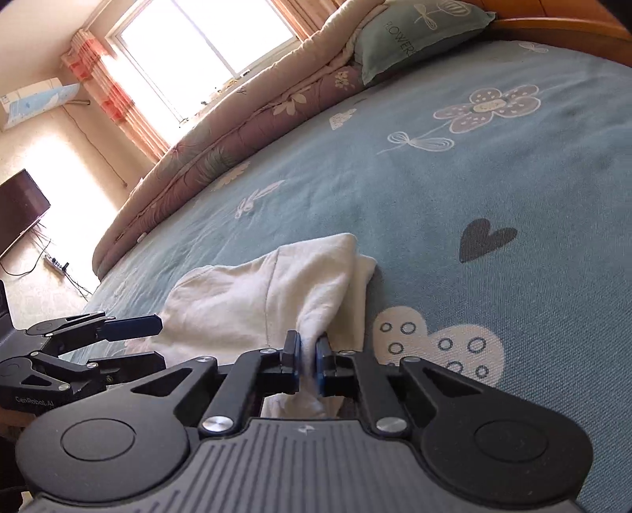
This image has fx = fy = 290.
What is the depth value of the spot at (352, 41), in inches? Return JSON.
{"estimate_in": 27.2}

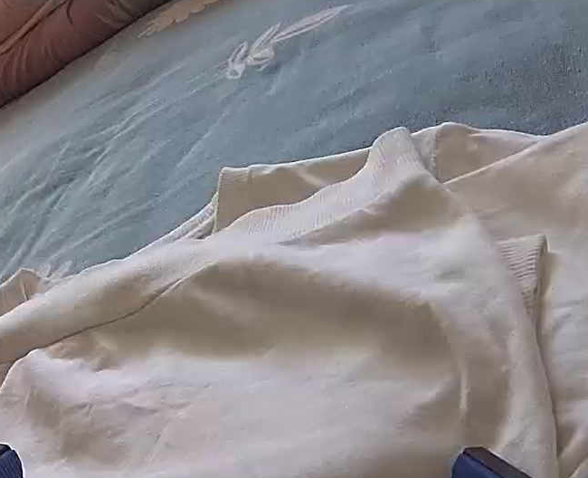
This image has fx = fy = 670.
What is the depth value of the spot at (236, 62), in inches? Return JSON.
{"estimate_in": 21.1}

